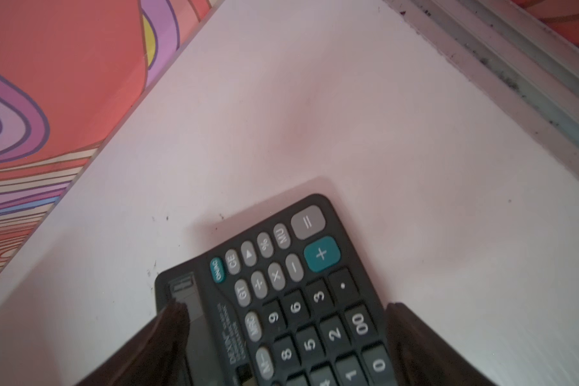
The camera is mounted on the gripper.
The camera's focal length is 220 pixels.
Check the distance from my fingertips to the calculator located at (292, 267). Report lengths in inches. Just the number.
2.2
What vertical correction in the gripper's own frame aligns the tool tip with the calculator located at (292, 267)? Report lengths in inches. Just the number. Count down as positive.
0.9
